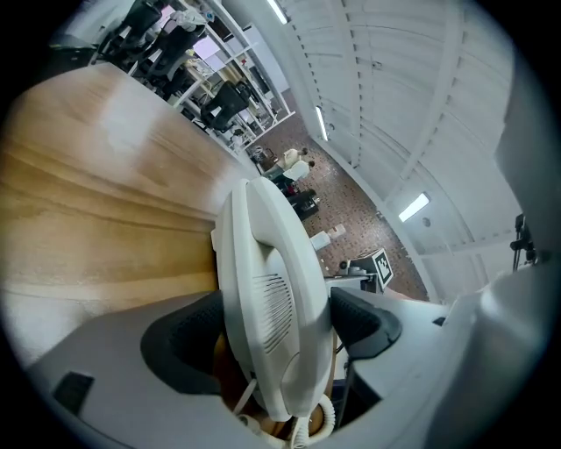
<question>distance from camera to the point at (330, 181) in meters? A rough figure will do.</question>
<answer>The point at (330, 181) lies at roughly 3.8m from the camera.</answer>
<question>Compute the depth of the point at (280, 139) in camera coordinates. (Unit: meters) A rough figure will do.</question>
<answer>Relative to the camera, the point at (280, 139) sits at a depth of 5.0m.</answer>
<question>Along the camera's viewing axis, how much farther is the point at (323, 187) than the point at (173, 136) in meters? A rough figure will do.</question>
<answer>The depth of the point at (323, 187) exceeds that of the point at (173, 136) by 3.6m.</answer>
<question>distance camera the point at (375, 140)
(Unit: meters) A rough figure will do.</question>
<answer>The camera's distance to the point at (375, 140) comes out to 2.2m.</answer>
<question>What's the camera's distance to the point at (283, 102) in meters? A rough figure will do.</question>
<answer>From the lens, the point at (283, 102) is about 2.5m away.</answer>
